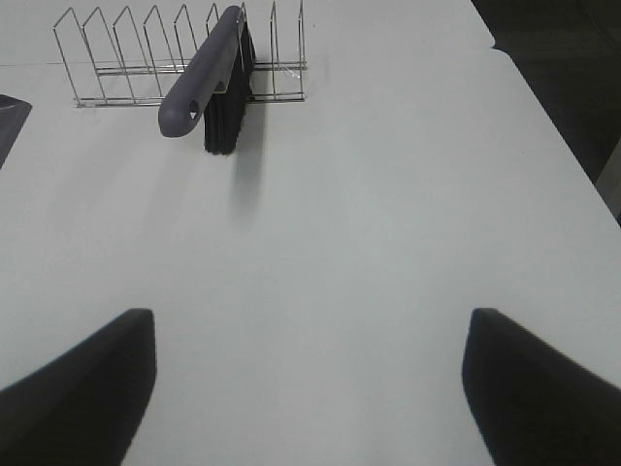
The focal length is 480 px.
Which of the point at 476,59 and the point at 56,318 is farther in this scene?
the point at 476,59

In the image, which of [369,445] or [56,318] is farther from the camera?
[56,318]

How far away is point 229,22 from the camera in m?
0.56

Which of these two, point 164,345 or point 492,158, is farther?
point 492,158

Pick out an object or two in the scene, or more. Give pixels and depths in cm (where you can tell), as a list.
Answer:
- brush (209, 73): 43.9 cm
- wire rack (126, 58)

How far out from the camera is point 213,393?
370 mm

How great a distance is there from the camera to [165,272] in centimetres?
44.9

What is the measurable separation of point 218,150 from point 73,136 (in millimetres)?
186

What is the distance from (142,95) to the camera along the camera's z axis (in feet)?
2.16

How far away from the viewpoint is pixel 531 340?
0.10 m

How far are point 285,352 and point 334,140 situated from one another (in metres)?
0.28

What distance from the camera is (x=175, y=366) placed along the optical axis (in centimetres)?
38.5

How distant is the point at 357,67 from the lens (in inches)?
27.22

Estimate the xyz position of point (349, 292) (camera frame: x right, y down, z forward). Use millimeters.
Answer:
(34, 67, 428)

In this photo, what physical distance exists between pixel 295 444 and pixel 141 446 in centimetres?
10.9

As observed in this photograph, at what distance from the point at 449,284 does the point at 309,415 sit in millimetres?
167

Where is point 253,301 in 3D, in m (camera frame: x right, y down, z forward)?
(-0.050, 0.074, 0.425)

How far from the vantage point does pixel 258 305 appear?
421 mm
